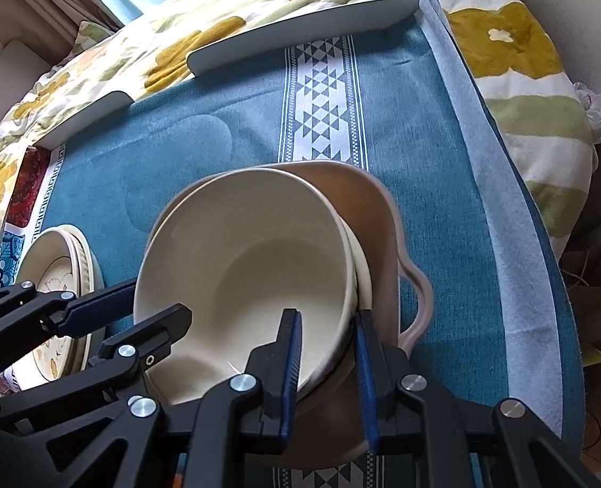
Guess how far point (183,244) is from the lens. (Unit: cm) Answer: 15.1 centimeters.
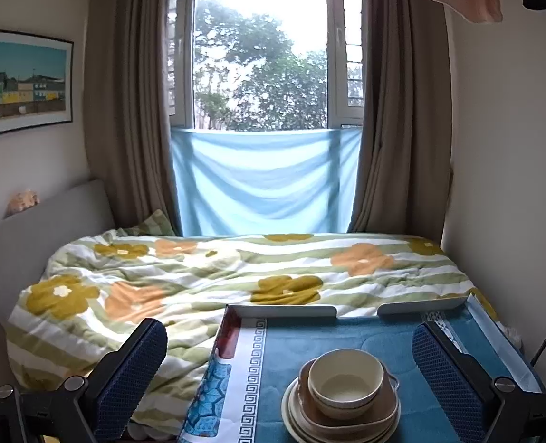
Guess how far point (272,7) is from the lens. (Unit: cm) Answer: 142.1 centimeters.
